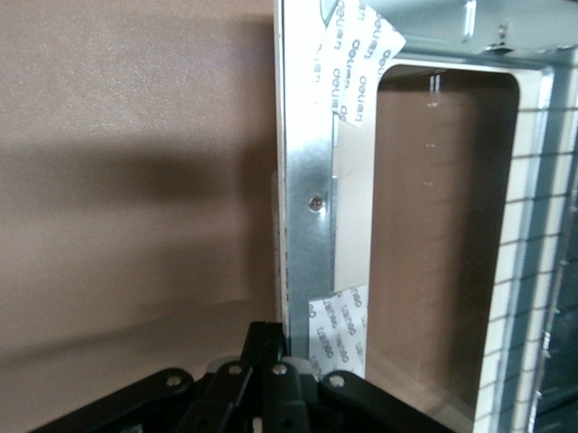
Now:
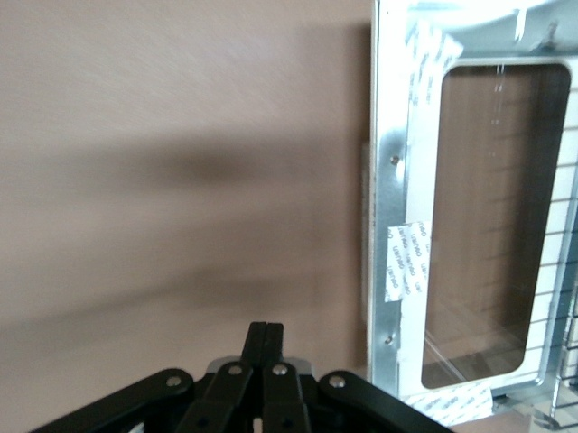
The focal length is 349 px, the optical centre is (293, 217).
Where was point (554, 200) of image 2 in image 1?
[503, 243]
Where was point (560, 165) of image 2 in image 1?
[509, 200]
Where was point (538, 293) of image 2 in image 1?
[487, 354]
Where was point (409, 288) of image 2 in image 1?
hidden
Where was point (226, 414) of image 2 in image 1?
on the gripper
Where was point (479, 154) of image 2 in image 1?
[415, 183]
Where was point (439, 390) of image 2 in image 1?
out of view
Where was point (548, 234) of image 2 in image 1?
[497, 283]
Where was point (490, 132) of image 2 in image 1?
[428, 156]
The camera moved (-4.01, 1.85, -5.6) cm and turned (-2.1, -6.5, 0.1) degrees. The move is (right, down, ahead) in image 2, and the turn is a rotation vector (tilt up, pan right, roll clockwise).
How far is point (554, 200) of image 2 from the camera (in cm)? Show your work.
In image 1: (503, 243)
Lens distortion: small
Without the rotation = (503, 243) rotated by (2.1, 6.5, -0.1) degrees = (561, 231)
Shift in y = 231 - 200 = 31 px
Pixels from centre = 231 - 217 = 14 px
Depth = (focal length * move down - pixels from centre * move ahead) / shift = (349 * 1.85 - 14 * (-5.6)) / 31 = (645.65 - (-78.4)) / 31 = 724.05 / 31 = 23.4 cm
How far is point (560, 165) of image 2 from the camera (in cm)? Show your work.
In image 1: (509, 200)
Lens distortion: small
Without the rotation = (509, 200) rotated by (2.1, 6.5, -0.1) degrees = (569, 185)
Shift in y = 185 - 165 = 20 px
Pixels from centre = 185 - 217 = -32 px
Depth = (focal length * move down - pixels from centre * move ahead) / shift = (349 * 1.85 - (-32) * (-5.6)) / 20 = (645.65 - 179.2) / 20 = 466.45 / 20 = 23.3 cm
